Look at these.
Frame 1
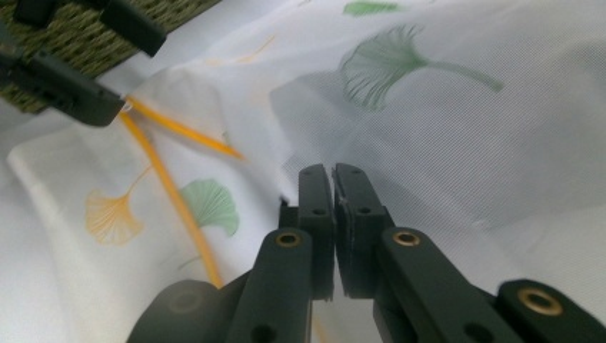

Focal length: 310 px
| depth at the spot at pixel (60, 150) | 24.4 cm. |
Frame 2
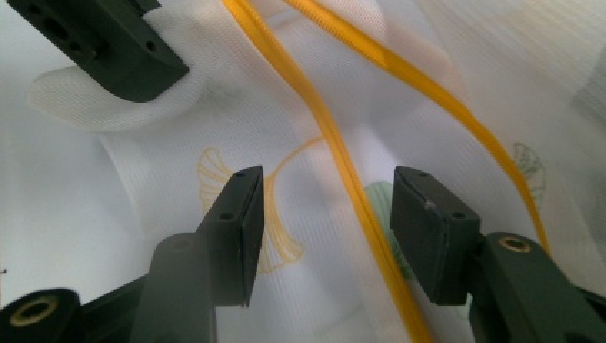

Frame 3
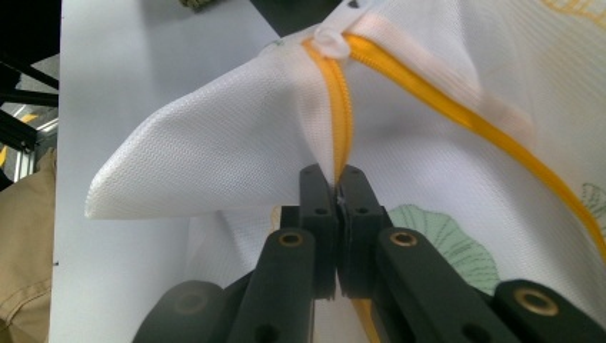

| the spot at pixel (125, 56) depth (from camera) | 20.6 cm. |
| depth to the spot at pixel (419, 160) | 10.5 cm. |
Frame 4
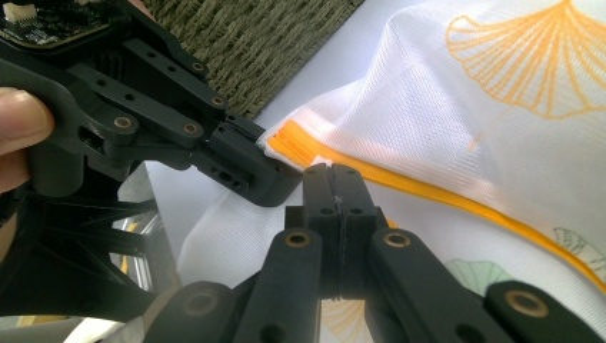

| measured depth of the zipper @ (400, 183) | 11.6 cm. |
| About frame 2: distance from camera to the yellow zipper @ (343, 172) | 10.2 cm. |
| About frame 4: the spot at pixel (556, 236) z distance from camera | 11.9 cm. |
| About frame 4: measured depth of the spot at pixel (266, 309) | 5.1 cm. |
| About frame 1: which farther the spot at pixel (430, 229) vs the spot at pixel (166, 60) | The spot at pixel (166, 60). |
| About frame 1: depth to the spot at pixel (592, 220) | 15.9 cm. |
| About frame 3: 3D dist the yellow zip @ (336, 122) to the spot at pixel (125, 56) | 18.3 cm. |
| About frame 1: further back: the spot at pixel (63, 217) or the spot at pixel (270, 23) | The spot at pixel (270, 23). |
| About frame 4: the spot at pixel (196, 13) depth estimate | 19.2 cm. |
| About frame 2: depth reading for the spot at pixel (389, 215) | 9.6 cm. |
